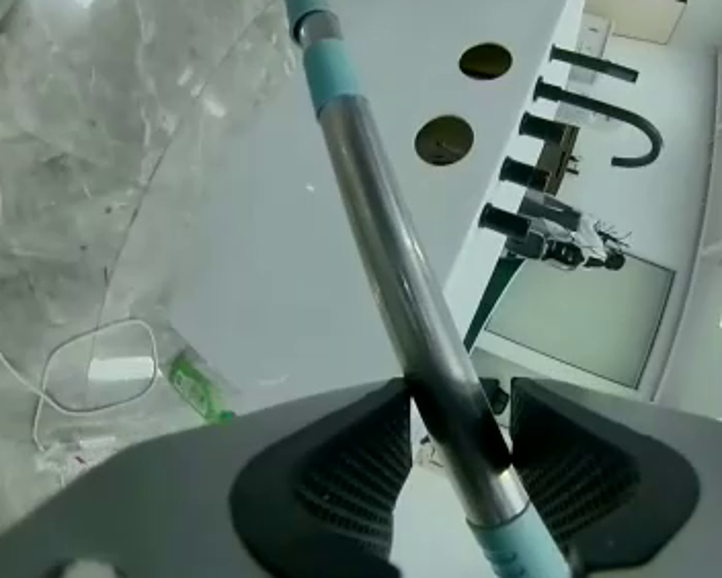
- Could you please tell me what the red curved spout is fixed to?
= The curved spout is black, not red.
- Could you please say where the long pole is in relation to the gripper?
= The pole is between the gripper's two dark, ridged fingers.
- Is the spot at (659, 181) further back in the scene than the spot at (519, 466)? (Y/N)
= Y
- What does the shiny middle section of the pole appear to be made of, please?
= It appears to be made of metal.
- Compute the depth of the handle at pixel (403, 287) in camera coordinates. Answer in meters. Number only.
= 0.106
- Looking at this photo, is the spot at (536, 302) farther from the camera than the spot at (398, 115)? (Y/N)
= Y
